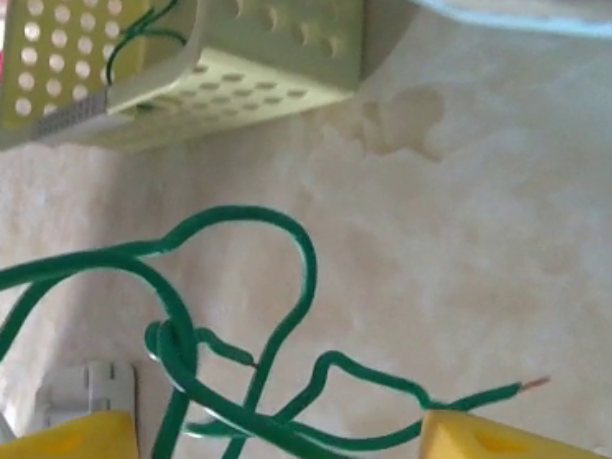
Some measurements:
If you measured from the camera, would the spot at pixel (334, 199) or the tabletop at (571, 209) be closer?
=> tabletop at (571, 209)
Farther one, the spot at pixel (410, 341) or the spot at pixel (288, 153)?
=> spot at pixel (288, 153)
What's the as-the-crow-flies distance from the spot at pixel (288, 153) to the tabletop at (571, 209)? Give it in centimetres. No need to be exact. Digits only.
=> 13
